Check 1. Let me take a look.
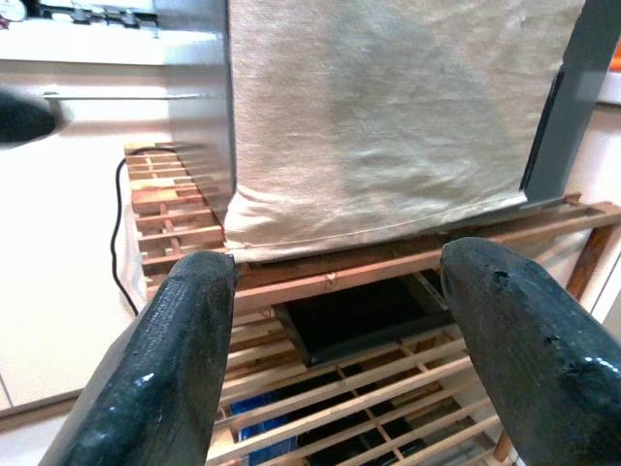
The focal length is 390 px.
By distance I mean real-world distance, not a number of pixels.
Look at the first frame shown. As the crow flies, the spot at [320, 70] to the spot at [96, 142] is 55.1 cm.
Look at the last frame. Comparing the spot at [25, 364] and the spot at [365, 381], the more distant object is the spot at [25, 364].
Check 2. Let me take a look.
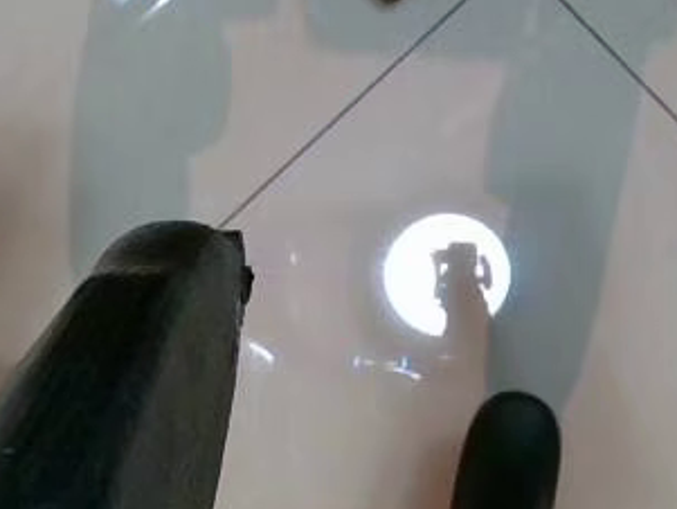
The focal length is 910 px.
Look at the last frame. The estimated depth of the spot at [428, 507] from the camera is 67.8 cm.
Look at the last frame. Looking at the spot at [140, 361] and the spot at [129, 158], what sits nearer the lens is the spot at [140, 361].
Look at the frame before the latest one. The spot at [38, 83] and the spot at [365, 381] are 66.8 cm apart.
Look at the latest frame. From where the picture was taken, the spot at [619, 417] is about 65.3 cm away.
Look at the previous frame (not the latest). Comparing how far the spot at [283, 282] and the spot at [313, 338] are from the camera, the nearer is the spot at [283, 282].
